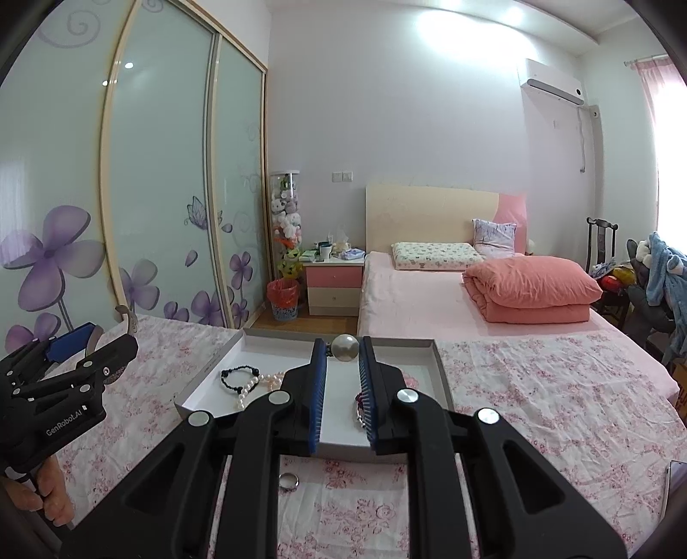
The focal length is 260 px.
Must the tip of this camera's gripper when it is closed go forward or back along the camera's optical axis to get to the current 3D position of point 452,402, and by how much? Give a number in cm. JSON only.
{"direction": "forward", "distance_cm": 13.0}

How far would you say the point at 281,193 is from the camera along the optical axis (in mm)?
2040

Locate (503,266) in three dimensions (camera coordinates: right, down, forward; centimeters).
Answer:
(80.1, -6.1, 114.8)

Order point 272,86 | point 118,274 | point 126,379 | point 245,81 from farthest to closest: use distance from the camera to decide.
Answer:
point 272,86
point 245,81
point 118,274
point 126,379

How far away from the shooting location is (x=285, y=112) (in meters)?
2.007

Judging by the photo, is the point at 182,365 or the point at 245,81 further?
the point at 245,81

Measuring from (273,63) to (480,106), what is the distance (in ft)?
6.477

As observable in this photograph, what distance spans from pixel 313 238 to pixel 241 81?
4.977ft

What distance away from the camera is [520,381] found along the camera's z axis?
314 mm

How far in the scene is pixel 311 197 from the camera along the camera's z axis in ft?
7.325

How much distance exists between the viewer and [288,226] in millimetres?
2102

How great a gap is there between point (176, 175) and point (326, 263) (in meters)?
1.246

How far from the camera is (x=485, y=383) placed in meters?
0.324

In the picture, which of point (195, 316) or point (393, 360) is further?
point (195, 316)

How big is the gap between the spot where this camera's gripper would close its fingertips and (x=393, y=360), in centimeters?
28.9

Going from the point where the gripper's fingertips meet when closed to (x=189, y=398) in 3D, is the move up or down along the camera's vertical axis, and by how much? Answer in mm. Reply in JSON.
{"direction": "down", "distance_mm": 119}

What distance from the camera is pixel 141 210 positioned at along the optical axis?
2.959 feet

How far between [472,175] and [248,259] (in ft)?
6.643

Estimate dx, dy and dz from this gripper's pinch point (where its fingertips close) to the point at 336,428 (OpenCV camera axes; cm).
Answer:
(-0.8, 13.6, 14.4)

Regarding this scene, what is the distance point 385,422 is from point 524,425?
1.002ft

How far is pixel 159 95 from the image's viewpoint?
82.1cm

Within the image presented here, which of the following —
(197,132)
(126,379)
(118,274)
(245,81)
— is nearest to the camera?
(126,379)

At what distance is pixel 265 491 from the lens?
40 millimetres

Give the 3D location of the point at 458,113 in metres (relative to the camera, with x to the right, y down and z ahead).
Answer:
(1.016, -1.457, 1.844)

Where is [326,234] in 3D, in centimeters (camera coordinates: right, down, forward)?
(-14.3, -38.8, 231.6)

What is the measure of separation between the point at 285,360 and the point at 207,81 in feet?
5.722
